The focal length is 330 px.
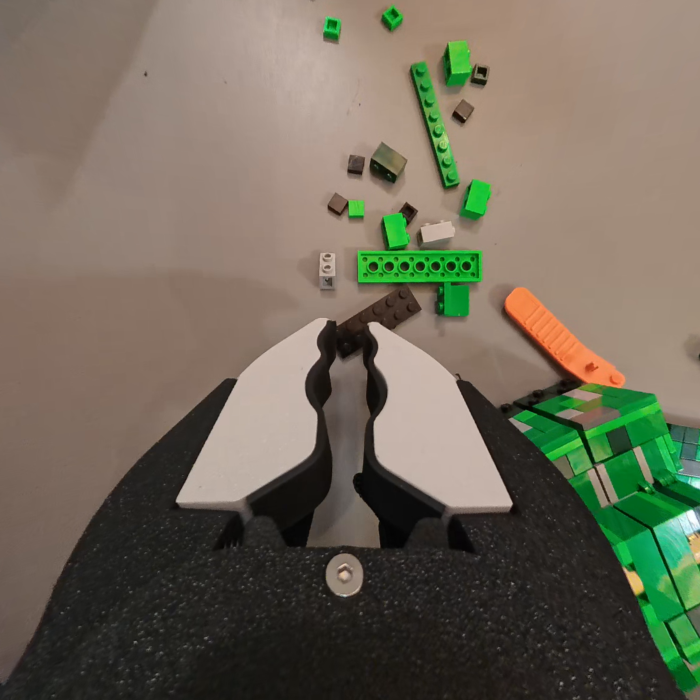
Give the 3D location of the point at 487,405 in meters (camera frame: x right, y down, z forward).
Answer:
(0.036, 0.015, 0.086)

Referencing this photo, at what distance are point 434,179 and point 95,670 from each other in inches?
7.86

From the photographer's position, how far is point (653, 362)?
0.179 m

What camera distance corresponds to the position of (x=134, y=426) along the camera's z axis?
0.541ft

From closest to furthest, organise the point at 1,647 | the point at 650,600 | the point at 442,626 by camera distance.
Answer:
the point at 442,626
the point at 650,600
the point at 1,647

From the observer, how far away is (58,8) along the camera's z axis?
6.29 inches

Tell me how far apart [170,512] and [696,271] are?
0.263m

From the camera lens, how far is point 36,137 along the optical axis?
0.526 feet

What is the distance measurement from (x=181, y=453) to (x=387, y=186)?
0.157 m

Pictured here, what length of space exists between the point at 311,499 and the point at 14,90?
241 millimetres

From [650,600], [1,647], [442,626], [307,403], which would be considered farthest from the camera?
[1,647]

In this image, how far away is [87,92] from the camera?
0.161m

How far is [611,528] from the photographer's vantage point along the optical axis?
118 millimetres

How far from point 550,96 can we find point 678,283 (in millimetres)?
123

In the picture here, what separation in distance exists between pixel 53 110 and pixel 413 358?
0.703 feet

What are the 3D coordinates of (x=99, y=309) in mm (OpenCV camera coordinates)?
(-126, -20, 163)

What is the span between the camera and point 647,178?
7.00 inches

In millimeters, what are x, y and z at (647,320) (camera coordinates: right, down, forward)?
(162, -16, 179)

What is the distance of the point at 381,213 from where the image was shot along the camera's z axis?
0.171 meters

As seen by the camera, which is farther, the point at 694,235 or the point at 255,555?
the point at 694,235

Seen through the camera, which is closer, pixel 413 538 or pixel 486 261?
pixel 413 538

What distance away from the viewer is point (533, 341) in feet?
0.577

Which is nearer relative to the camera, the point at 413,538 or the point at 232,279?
the point at 413,538
